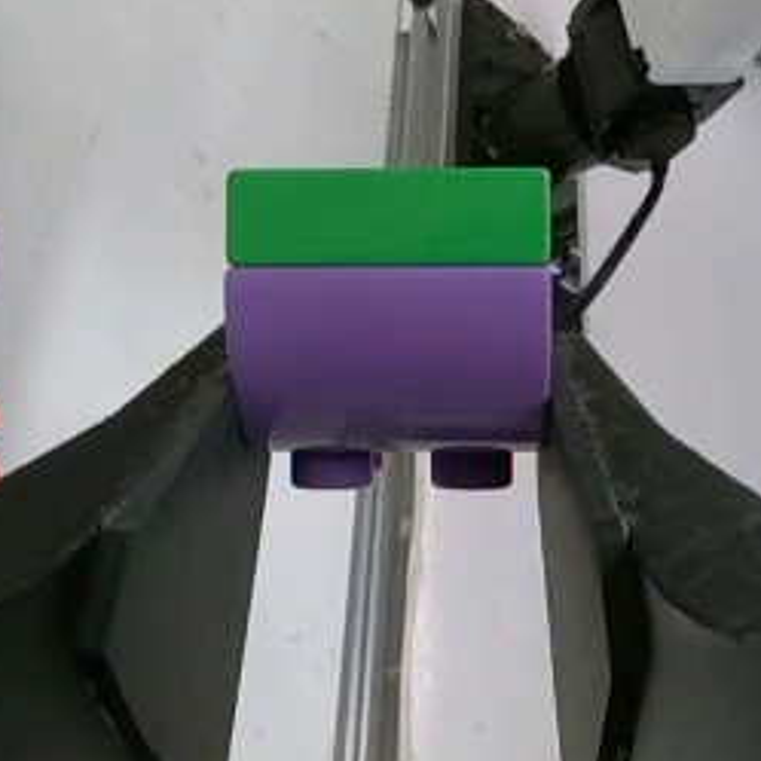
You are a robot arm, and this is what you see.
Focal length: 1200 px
Q1. Estimate the distance from the camera to the green lego at pixel (349,215). Round it. Say it as you would aloud.
A1. Five inches

